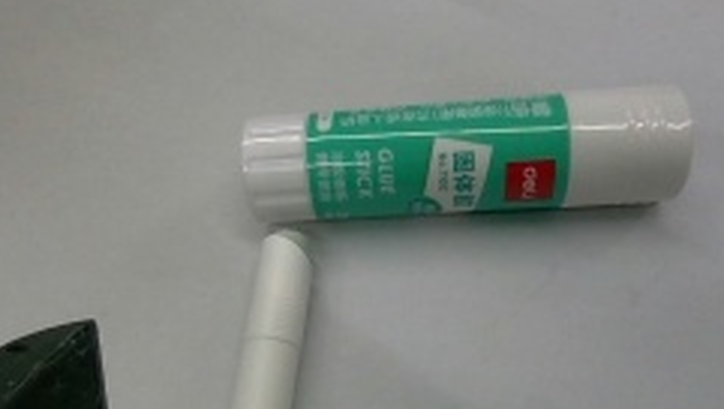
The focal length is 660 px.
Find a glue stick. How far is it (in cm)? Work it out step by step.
Location: (572, 148)
Edge pixels: (244, 168), (688, 142)
Size in the image = √((688 - 244)² + (168 - 142)²) = 445 px
Actual size ≈ 9.6 cm
Depth = focal length × actual size / size in the image = 660 × 9.6 / 445 = 14.2 cm
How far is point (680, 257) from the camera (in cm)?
14.8
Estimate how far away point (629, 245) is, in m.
0.151
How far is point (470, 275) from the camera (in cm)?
15.2
